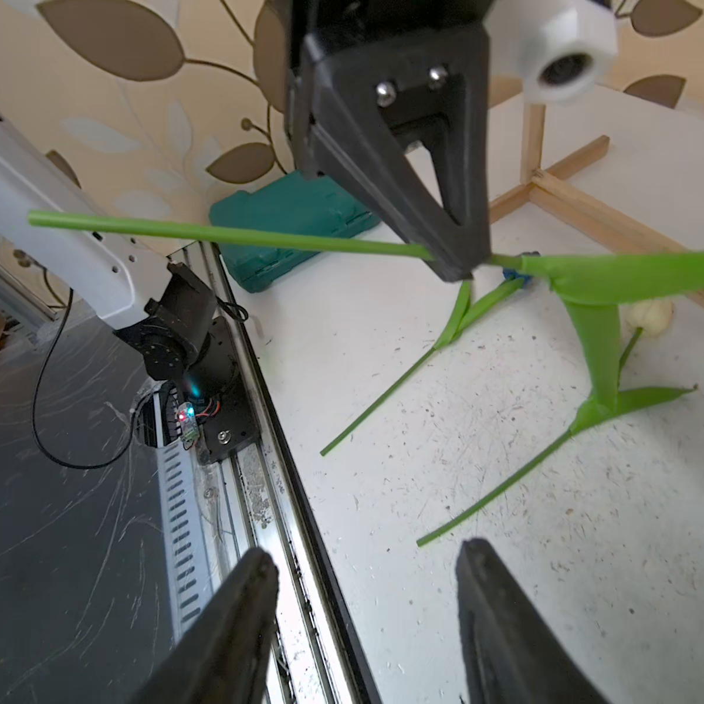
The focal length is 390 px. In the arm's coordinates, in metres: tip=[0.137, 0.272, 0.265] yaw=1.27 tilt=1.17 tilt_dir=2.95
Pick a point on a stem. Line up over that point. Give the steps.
Stem: at (563, 438)
Where the gripper would land: (446, 653)
Gap right in the picture ≈ 0.122 m
Gap up in the picture ≈ 0.145 m
Picture right, in the arm's axes = (cos(yaw), sin(yaw)) = (cos(1.27), sin(1.27)) = (0.296, 0.955)
Picture up, in the arm's axes = (-sin(yaw), cos(yaw)) = (-0.955, 0.296)
Move = gap right * picture right + gap up * picture up = 0.122 * (0.296, 0.955) + 0.145 * (-0.955, 0.296) = (-0.102, 0.159) m
Goal = tip + move = (0.137, 0.272) + (-0.102, 0.159) = (0.035, 0.431) m
Distance to move = sqrt((-0.102)^2 + 0.159^2) = 0.189 m
Lined up to begin with (within 0.02 m)? 0.189 >= 0.02, so no
